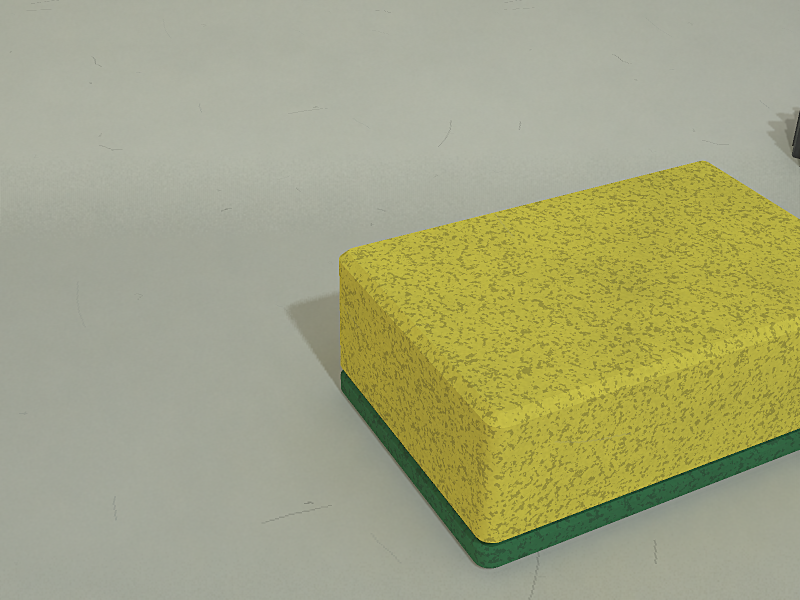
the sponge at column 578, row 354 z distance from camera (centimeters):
23.2
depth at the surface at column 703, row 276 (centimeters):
25.6
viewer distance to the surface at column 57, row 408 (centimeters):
27.7
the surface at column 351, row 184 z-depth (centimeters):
37.2
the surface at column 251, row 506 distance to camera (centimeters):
25.1
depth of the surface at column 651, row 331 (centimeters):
23.9
